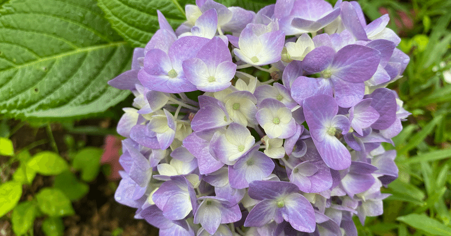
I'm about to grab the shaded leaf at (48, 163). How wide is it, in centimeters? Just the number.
1.8
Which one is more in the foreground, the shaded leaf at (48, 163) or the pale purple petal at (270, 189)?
pale purple petal
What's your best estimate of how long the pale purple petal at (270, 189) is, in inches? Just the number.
0.9
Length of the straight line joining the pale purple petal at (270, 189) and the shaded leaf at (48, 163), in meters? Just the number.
0.201
